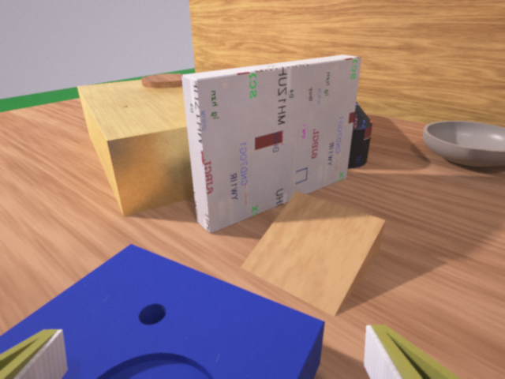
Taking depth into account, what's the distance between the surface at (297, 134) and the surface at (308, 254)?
0.093m
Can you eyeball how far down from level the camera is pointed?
28°
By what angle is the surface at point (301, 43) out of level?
90°
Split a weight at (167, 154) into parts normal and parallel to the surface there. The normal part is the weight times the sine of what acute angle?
0°
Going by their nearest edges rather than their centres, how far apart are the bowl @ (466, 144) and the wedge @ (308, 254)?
0.157m
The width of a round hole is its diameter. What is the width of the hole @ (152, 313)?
0.011m
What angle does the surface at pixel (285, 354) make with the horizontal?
0°
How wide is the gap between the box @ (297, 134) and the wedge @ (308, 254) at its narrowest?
0.024m
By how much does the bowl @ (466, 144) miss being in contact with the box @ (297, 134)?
0.092m
